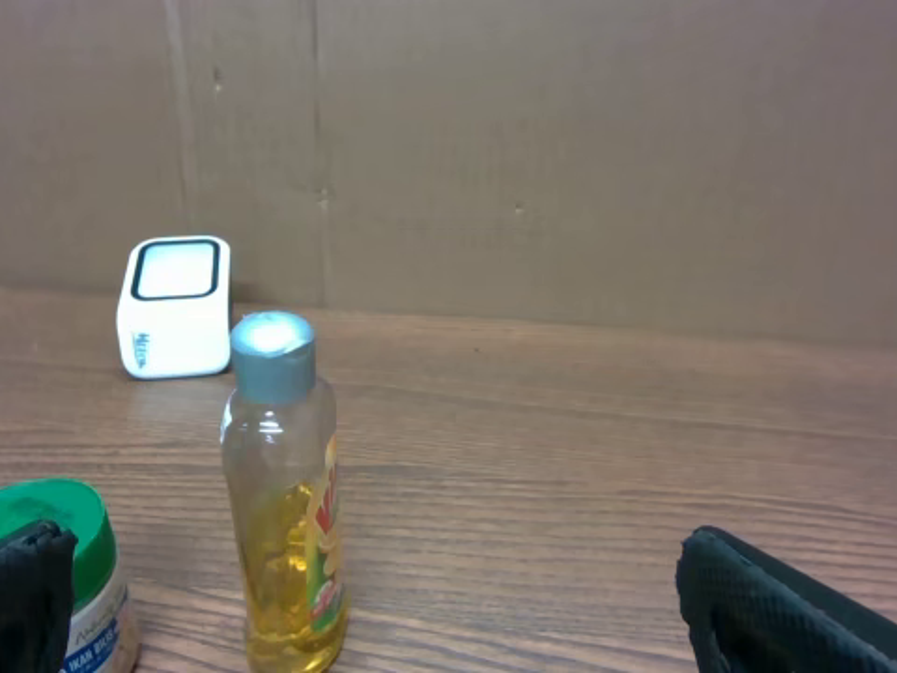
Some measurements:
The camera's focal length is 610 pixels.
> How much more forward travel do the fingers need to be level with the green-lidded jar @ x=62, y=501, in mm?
The green-lidded jar @ x=62, y=501 lies ahead of the gripper tips, along the gripper axis, by 128 millimetres.
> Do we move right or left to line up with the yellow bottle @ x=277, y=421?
The yellow bottle @ x=277, y=421 is positioned to the gripper's left.
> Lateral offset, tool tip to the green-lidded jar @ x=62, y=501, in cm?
To be in line with the green-lidded jar @ x=62, y=501, the fingertips should slide 13.9 centimetres left.
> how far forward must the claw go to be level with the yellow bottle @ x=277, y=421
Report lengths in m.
Only counting the approach direction, the yellow bottle @ x=277, y=421 is forward of the fingertip plane by 0.119 metres.
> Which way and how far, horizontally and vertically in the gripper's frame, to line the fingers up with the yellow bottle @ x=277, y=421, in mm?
To center the yellow bottle @ x=277, y=421 on the tool axis, the gripper moves 43 millimetres left and 52 millimetres down.
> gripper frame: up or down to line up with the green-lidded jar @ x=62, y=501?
For pointing at the green-lidded jar @ x=62, y=501, the required vertical shift in the tool frame is down.
